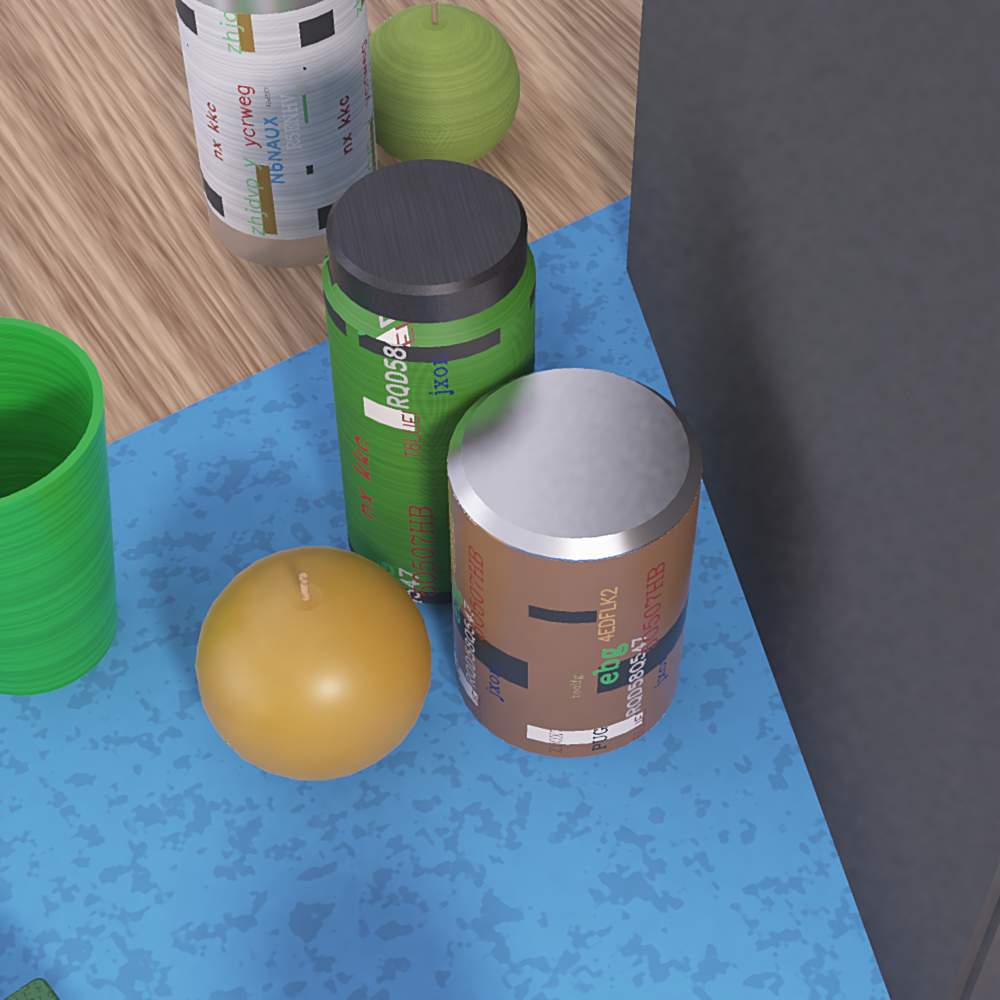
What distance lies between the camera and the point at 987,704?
0.457m

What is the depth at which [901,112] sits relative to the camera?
1.479ft

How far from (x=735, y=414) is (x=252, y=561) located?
0.572ft

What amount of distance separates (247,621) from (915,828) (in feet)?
0.664

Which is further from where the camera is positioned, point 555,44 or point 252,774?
point 555,44

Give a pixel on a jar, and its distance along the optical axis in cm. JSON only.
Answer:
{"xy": [419, 346], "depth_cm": 56.7}

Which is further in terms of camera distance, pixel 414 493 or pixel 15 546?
pixel 414 493

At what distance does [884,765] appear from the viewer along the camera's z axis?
0.543m

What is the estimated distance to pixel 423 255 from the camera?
22.14 inches

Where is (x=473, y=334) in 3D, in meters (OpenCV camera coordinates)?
(-0.008, -0.048, 0.569)

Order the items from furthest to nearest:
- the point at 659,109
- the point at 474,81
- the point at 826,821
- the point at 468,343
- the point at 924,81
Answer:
1. the point at 474,81
2. the point at 659,109
3. the point at 826,821
4. the point at 468,343
5. the point at 924,81

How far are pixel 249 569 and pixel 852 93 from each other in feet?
0.780

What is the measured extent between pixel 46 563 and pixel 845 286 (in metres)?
0.251

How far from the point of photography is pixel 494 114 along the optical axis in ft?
2.566

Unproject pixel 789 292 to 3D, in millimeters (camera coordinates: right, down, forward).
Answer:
(83, -59, 561)

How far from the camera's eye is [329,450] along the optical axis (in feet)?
2.340

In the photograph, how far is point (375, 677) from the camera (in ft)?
1.907

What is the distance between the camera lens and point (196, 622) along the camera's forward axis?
2.176 ft
